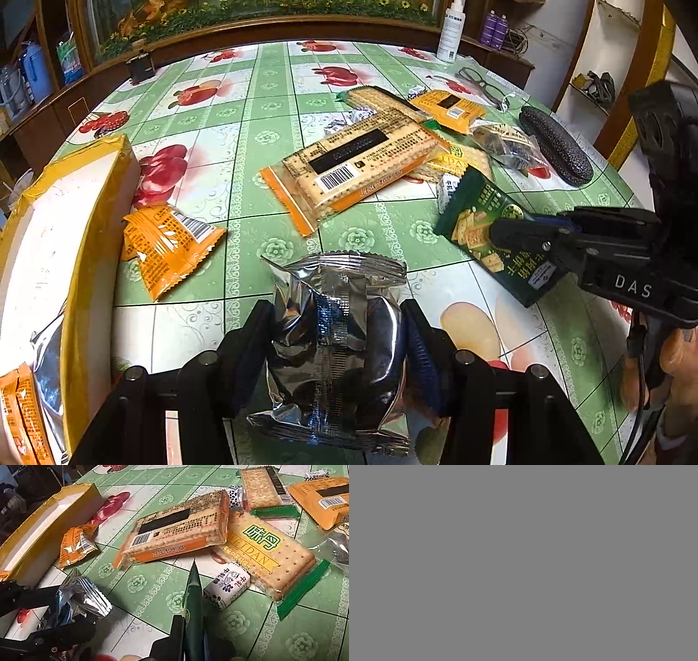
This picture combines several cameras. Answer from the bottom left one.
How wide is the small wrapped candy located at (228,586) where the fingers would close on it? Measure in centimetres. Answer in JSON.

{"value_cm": 2.2}

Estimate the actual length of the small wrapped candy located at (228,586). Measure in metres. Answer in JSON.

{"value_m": 0.034}

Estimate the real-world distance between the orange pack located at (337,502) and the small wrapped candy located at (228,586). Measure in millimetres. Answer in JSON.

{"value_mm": 143}

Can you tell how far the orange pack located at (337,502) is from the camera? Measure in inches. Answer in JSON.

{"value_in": 6.6}

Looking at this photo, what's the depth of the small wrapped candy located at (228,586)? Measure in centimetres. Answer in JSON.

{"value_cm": 15.2}

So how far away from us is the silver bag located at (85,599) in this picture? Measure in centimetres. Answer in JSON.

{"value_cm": 15.1}

